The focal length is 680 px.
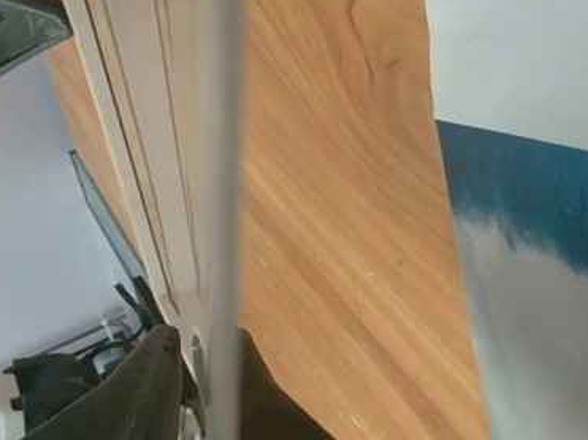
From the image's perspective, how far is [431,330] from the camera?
16.9 centimetres

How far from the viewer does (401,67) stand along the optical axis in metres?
0.14

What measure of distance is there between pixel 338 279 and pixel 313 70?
2.63 inches

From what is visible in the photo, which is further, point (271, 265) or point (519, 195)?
point (271, 265)

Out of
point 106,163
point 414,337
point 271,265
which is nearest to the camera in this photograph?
point 414,337

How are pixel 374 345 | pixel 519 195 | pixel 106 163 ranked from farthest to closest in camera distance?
pixel 106 163 → pixel 374 345 → pixel 519 195

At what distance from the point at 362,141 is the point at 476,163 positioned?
0.04m

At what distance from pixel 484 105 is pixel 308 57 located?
66 millimetres

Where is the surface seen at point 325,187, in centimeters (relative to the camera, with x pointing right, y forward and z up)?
(0.8, 19.0, 0.9)

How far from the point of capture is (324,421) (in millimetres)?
283

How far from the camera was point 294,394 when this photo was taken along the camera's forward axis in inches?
12.09

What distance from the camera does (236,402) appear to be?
0.312 feet

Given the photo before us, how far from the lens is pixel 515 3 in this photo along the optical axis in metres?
0.10

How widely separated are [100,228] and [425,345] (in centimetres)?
65.5

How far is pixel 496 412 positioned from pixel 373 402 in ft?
0.27

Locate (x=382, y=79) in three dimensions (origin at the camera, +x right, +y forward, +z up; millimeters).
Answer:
(18, 145, 29)

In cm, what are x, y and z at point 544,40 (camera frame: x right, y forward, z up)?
(3.3, 9.7, 2.4)

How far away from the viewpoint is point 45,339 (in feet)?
3.00

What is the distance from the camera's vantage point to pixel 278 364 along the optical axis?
1.027 ft

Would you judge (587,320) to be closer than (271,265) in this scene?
Yes

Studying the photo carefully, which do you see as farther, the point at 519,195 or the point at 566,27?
the point at 519,195

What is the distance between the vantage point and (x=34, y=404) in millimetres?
523

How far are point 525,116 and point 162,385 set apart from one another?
7.5 centimetres
